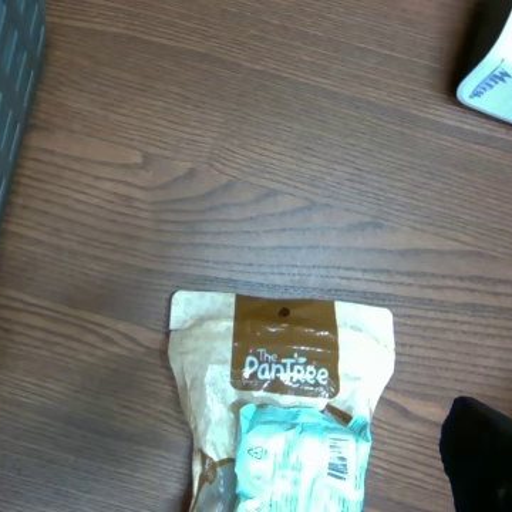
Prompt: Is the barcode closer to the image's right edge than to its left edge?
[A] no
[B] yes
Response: [B] yes

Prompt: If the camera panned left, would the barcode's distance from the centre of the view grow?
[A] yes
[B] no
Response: [A] yes

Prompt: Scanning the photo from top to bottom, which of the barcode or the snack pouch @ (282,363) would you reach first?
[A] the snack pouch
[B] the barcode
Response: [A] the snack pouch

